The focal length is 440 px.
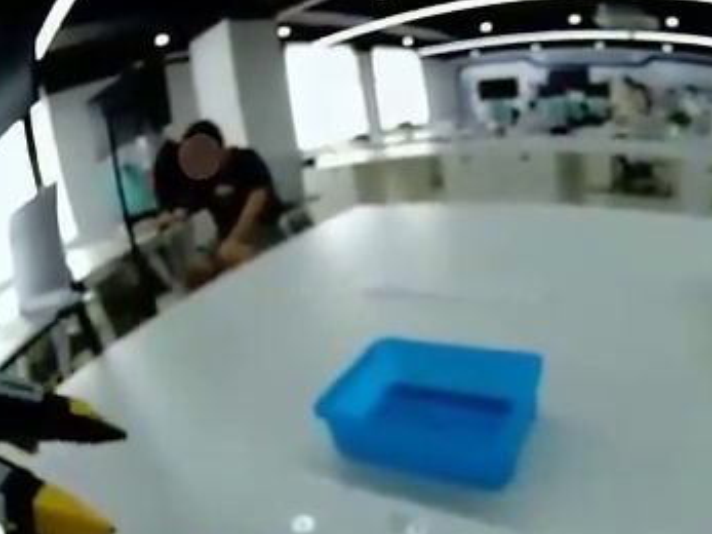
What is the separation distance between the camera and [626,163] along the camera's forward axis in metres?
4.04

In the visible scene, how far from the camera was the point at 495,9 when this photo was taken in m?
4.80

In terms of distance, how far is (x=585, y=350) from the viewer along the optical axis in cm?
41.9

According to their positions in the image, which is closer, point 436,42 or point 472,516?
point 472,516

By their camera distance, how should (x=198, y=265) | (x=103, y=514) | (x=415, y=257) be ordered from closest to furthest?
1. (x=103, y=514)
2. (x=415, y=257)
3. (x=198, y=265)

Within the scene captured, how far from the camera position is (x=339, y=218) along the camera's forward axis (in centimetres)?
128.0

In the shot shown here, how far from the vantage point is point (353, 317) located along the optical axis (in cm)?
61.8

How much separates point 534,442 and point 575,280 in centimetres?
35.2

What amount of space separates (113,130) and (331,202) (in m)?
2.06

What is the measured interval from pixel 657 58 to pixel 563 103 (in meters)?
1.44

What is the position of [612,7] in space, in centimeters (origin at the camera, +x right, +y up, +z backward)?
(278.3, 340.9, -397.9)

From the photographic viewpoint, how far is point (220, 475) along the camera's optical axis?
366 millimetres

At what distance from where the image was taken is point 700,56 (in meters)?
3.65

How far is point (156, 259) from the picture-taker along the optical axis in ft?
7.18

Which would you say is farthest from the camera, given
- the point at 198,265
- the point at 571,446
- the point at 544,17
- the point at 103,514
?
the point at 544,17

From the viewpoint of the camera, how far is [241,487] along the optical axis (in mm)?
345

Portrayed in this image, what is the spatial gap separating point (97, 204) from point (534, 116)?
15.729 feet

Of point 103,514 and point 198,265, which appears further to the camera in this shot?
point 198,265

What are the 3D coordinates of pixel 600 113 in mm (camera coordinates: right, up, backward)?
(2766, 1995, -4435)

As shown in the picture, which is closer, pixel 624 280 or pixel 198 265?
pixel 624 280

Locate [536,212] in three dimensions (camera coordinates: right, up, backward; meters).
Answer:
(0.423, 0.142, -0.976)

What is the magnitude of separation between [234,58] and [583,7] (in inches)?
159.85

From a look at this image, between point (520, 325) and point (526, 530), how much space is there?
299mm
